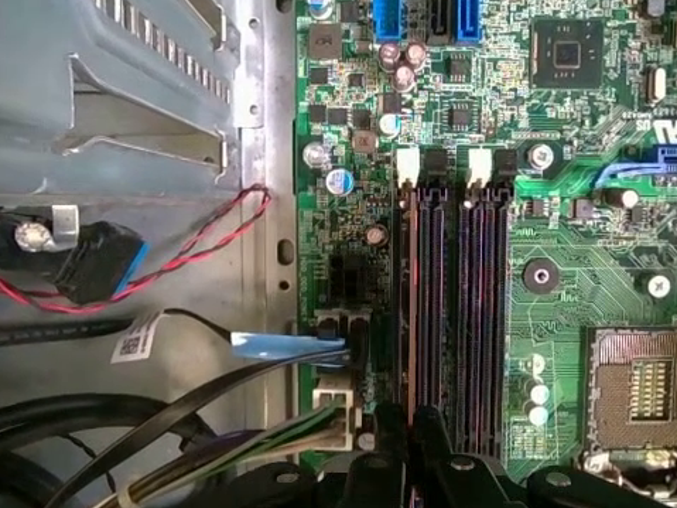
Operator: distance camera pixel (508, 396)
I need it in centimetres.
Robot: I'd say 18 cm.
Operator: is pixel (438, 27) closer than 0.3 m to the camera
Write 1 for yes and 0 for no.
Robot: 1
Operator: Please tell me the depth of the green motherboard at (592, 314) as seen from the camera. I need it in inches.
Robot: 7 in from the camera.
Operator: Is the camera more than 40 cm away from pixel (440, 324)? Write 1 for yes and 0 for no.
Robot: 0
